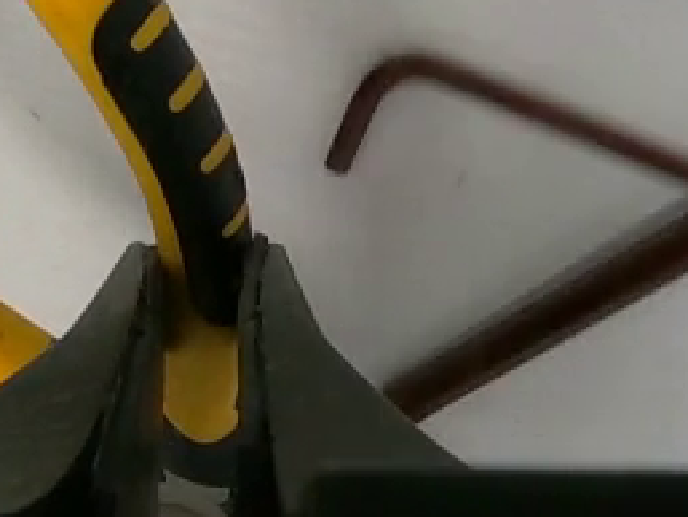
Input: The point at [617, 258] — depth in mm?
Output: 255 millimeters
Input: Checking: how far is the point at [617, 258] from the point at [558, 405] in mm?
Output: 45 millimeters
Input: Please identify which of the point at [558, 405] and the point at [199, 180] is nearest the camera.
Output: The point at [199, 180]
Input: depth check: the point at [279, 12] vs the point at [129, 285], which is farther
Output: The point at [279, 12]
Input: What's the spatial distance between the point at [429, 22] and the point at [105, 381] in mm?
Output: 157 millimeters
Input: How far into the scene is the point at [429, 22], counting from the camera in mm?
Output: 232 millimeters
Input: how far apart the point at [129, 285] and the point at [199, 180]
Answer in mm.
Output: 15 millimeters
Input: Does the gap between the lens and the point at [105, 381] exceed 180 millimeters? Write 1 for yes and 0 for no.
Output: 0
